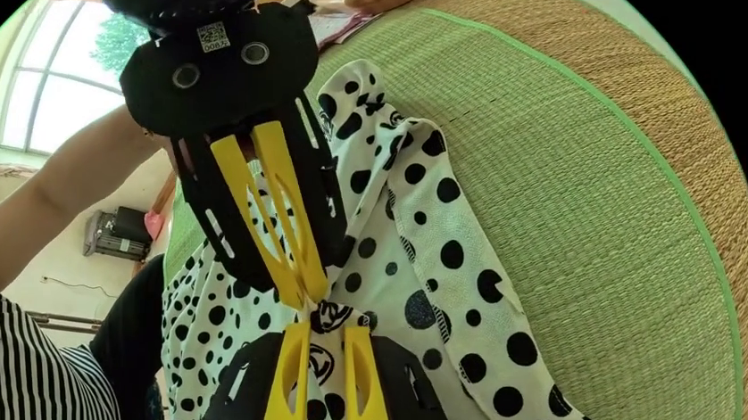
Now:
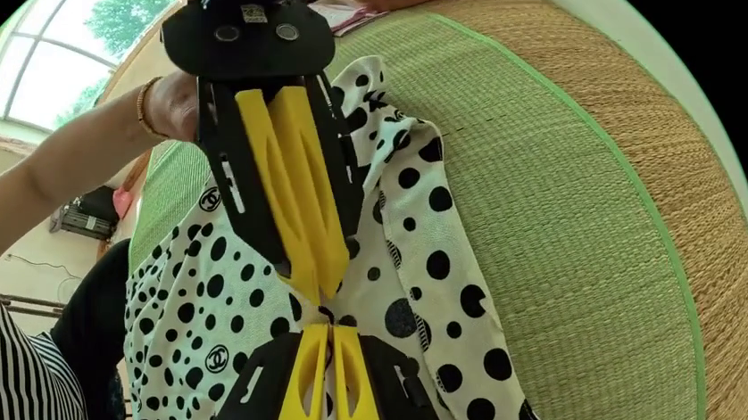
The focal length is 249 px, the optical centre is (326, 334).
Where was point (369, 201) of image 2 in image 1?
[380, 201]
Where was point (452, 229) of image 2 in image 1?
[462, 218]
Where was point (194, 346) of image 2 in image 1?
[225, 346]
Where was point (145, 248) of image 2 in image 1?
[179, 261]
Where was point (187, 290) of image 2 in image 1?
[216, 294]
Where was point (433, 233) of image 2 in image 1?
[444, 224]
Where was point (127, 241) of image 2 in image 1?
[160, 256]
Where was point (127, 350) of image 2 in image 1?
[164, 357]
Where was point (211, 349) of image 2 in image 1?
[241, 346]
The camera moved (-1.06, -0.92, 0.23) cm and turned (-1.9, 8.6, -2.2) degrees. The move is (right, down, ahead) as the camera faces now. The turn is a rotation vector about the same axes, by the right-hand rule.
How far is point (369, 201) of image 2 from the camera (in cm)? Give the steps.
Same point in image 1: (380, 201)
Lens distortion: too large to triangulate
Depth ≈ 16.7 cm
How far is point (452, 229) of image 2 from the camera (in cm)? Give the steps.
Same point in image 1: (462, 218)
Lens distortion: too large to triangulate
Depth ≈ 13.7 cm
